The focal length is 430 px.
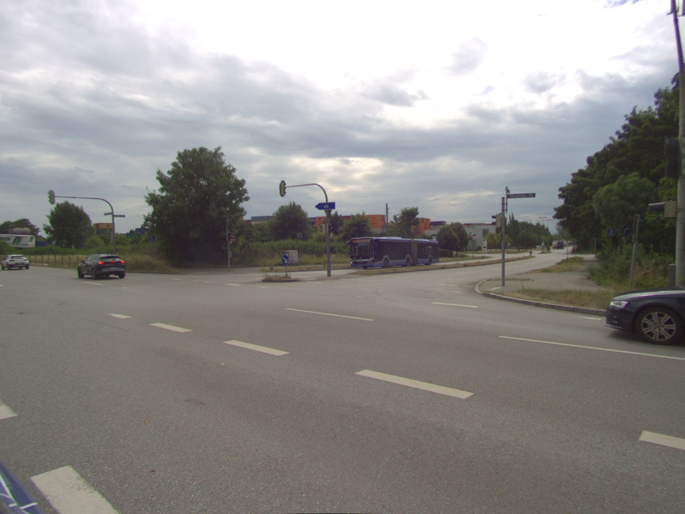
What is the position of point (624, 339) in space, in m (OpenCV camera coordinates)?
(4.87, 1.38, 7.49)

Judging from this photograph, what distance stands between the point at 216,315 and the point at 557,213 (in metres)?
32.1

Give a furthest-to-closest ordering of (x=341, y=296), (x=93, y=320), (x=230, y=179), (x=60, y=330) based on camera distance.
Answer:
1. (x=230, y=179)
2. (x=341, y=296)
3. (x=93, y=320)
4. (x=60, y=330)

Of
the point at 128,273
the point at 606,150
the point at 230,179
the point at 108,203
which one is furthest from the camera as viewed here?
the point at 230,179

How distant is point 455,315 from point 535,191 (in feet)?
34.9

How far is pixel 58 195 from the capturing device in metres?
32.2

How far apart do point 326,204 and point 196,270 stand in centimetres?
1475

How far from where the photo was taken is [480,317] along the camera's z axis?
10.1m

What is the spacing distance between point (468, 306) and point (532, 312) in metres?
1.68

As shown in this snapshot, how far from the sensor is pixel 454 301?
13167mm

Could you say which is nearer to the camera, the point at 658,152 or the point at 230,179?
the point at 658,152

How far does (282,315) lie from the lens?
10261mm

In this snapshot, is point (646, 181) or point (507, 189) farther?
point (646, 181)

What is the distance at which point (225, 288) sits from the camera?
18.2 meters

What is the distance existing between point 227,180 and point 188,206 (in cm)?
381

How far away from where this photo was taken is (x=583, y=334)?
7.87 meters

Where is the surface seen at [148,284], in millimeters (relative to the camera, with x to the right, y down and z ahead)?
(-9755, 1329, 21264)

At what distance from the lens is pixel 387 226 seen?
6177cm

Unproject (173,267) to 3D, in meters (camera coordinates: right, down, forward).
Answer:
(-13.06, 0.79, 32.70)

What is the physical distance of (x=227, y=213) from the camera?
35794 millimetres

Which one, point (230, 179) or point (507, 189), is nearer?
point (507, 189)

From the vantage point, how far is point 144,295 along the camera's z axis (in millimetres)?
15794

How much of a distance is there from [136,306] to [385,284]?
36.2 feet
